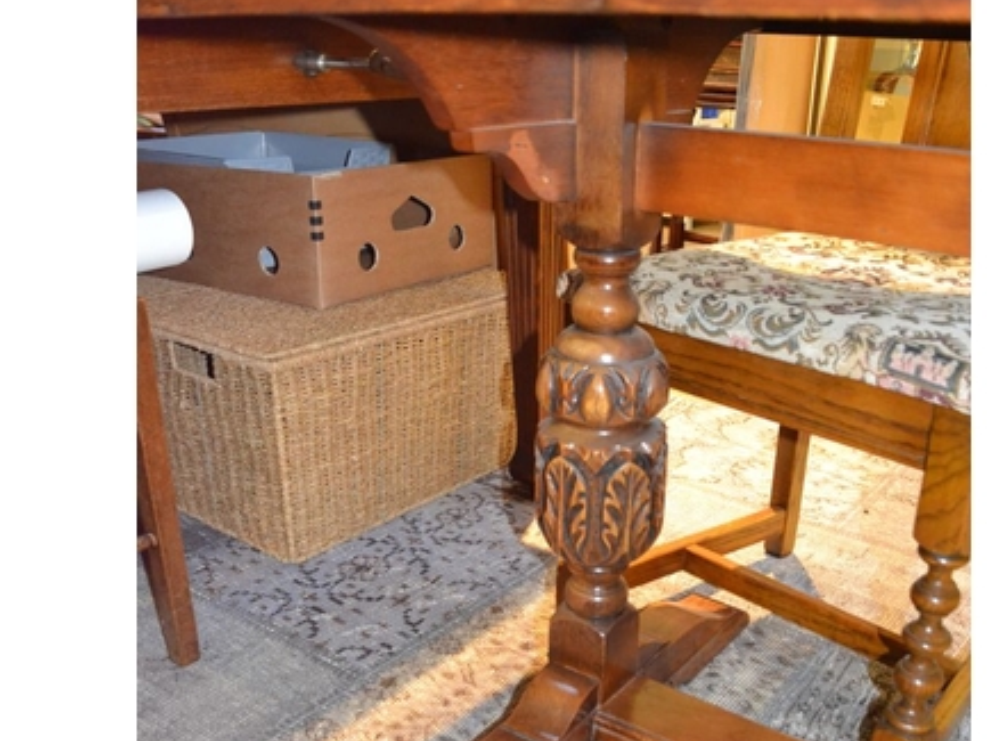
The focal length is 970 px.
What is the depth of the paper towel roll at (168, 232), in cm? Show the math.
Edge pixels: (165, 189), (165, 269)
Actual size ≈ 10.4 cm
Size in the image = 269 - 189 = 80 px
Depth = focal length × actual size / size in the image = 970 × 10.4 / 80 = 126.1 cm
